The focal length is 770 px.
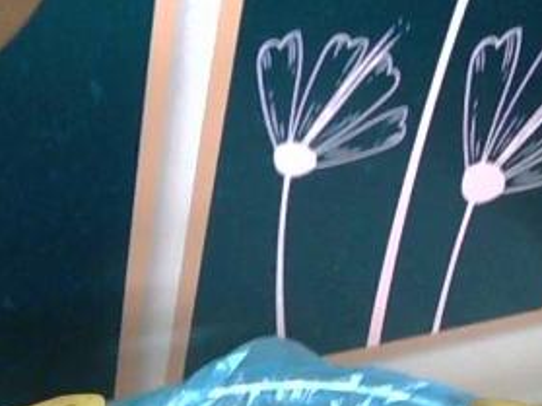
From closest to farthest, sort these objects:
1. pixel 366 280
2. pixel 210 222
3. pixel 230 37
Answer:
pixel 230 37 < pixel 210 222 < pixel 366 280

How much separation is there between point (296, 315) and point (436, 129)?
149 millimetres

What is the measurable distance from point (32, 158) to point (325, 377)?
176 mm

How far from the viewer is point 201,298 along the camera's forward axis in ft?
1.498

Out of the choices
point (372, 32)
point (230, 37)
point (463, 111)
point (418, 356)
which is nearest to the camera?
point (230, 37)

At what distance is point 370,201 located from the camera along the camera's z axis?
0.469 metres

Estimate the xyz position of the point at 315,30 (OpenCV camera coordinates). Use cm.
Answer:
(2.3, -8.7, 38.3)

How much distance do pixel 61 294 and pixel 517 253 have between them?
0.332 meters

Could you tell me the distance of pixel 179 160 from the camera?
1.293 feet

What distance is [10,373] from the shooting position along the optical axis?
1.411 ft

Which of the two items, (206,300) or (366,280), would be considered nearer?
(206,300)

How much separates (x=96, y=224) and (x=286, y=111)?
0.376 feet

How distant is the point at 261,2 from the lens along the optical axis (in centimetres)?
36.2

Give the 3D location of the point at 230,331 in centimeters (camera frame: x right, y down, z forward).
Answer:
(-2.5, 7.9, 48.4)

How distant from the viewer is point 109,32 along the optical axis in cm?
33.9

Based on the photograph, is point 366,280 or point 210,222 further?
point 366,280

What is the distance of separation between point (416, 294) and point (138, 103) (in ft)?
0.876

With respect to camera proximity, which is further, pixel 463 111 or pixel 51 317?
pixel 463 111

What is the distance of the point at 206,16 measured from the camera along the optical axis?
354mm

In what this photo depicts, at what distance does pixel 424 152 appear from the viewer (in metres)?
0.465

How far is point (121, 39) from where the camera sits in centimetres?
34.3

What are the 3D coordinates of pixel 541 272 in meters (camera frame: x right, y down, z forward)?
(0.208, 0.053, 0.594)

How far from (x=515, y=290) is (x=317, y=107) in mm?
271
